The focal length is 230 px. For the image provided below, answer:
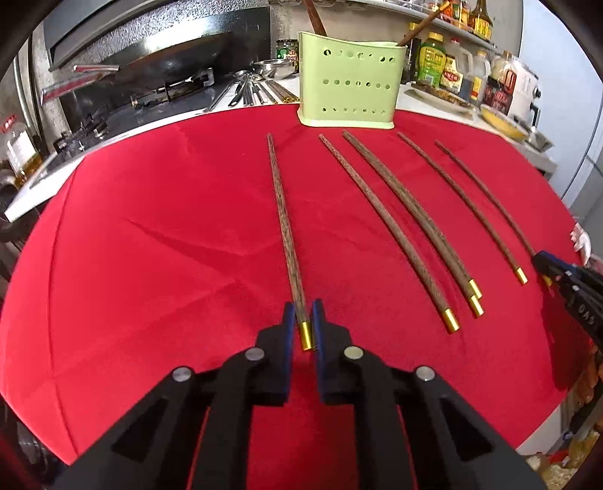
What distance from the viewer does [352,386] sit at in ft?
0.22

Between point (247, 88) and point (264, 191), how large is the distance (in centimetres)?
44.3

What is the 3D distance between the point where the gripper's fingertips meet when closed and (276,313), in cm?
1.5

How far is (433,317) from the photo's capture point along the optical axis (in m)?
0.13

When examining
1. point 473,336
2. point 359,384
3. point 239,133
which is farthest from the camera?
point 239,133

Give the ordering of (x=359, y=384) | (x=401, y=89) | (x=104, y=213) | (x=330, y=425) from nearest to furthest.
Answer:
(x=359, y=384) → (x=330, y=425) → (x=104, y=213) → (x=401, y=89)

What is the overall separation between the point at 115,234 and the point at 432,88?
0.76 m

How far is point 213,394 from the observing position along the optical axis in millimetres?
63

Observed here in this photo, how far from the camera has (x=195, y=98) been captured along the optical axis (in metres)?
0.41

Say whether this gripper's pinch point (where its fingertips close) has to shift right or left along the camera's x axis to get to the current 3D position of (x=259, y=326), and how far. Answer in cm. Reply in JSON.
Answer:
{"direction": "left", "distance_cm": 2.4}

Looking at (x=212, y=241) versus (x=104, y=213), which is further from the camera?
(x=104, y=213)

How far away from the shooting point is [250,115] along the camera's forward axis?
31.5 centimetres

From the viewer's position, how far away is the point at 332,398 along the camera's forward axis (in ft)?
0.21

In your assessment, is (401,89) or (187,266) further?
(401,89)

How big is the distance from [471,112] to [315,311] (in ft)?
2.18

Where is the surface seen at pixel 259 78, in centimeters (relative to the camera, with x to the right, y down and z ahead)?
(-11.3, -48.4, 50.0)

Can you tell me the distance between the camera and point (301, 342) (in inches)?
4.80

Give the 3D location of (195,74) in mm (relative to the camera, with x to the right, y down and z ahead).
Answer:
(-268, -454, 412)

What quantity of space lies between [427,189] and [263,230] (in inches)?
6.64

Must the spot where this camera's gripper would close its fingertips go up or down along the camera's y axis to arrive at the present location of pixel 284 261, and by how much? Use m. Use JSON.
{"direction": "up", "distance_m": 0.030}

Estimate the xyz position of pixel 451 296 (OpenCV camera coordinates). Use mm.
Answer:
(106, 30, 137)

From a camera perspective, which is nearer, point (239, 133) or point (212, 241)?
point (212, 241)

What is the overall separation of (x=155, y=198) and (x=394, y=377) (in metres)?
0.25

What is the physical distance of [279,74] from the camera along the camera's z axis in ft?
1.64

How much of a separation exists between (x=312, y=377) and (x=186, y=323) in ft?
0.27

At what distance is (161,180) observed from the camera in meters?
0.22

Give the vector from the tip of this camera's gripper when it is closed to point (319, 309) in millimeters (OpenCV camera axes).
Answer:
(9, -8, -20)
